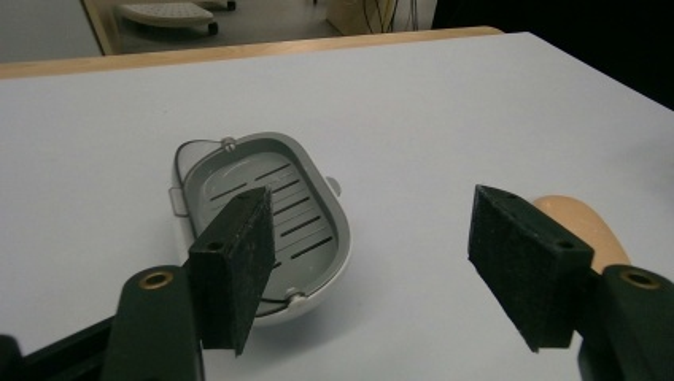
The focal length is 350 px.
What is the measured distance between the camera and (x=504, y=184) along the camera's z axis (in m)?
0.312

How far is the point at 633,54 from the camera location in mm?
760

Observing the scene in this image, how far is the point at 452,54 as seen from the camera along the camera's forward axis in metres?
0.496

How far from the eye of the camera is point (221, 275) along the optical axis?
2.74 inches

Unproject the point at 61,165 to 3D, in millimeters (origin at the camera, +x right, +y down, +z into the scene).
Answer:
(-214, -19, 265)

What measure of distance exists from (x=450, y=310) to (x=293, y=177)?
0.437ft

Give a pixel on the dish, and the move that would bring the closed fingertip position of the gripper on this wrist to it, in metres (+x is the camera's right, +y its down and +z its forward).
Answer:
[299, 215], offset (-0.032, 0.007, 0.094)

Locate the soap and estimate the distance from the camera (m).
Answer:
(588,227), 0.251 m

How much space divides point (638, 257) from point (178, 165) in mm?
352

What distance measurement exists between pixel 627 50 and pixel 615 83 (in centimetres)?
40.2

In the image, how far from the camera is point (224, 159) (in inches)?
9.32

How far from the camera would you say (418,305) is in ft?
0.727

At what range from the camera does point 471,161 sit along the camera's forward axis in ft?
1.083

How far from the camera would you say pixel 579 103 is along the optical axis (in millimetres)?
438

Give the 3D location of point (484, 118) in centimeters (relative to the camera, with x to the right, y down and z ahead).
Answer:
(16.5, -8.2, 38.7)

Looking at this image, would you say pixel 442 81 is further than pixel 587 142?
Yes

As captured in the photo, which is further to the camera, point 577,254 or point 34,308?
point 34,308

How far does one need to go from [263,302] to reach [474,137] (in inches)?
11.12

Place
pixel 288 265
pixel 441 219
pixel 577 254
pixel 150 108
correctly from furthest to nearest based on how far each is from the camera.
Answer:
pixel 150 108 > pixel 441 219 > pixel 288 265 > pixel 577 254
